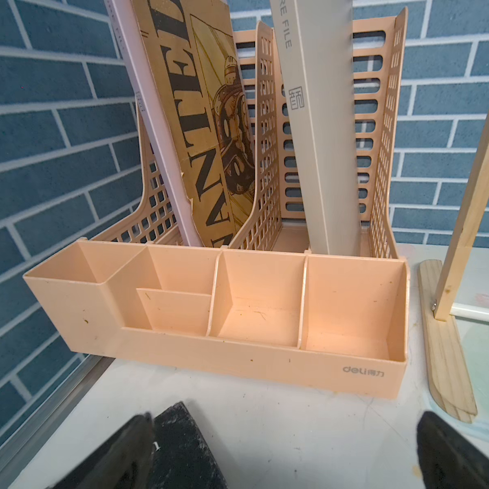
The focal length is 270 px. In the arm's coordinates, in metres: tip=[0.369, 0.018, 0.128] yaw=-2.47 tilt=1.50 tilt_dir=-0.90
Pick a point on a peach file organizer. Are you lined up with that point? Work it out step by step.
Peach file organizer: at (258, 309)
Spot straight below the gripper: below the image
Error right in the image ≈ -0.026 m
Error up in the image ≈ 0.161 m
Image right, in the arm's axes = (cos(yaw), sin(yaw)) = (cos(-2.47), sin(-2.47)) = (-0.783, -0.622)
Image up, in the arm's axes = (-sin(yaw), cos(yaw)) = (0.622, -0.783)
Move = error right * image right + error up * image up = -0.026 * (-0.783, -0.622) + 0.161 * (0.622, -0.783) = (0.121, -0.110) m
Goal = tip + move = (0.369, 0.018) + (0.121, -0.110) = (0.490, -0.092) m
Distance to move = sqrt(0.121^2 + (-0.110)^2) = 0.164 m
Lined up (within 0.02 m)? 0.164 >= 0.02, so no
